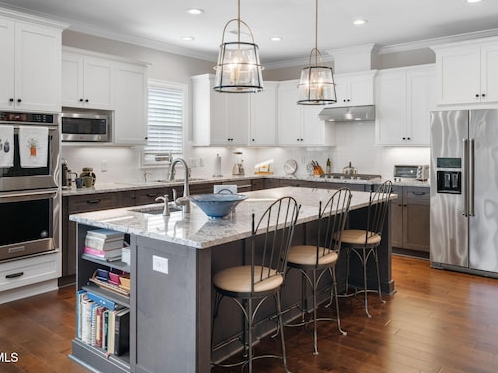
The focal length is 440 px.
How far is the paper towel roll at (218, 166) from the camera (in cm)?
661.7
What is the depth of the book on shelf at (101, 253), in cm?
270.7
